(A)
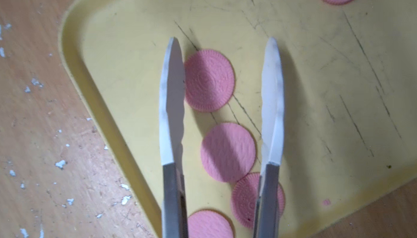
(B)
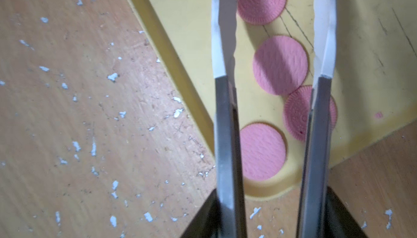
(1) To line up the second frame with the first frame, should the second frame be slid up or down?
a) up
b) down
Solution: b)
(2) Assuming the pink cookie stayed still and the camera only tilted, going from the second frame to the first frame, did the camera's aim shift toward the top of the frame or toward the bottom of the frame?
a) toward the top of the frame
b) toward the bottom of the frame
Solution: a)
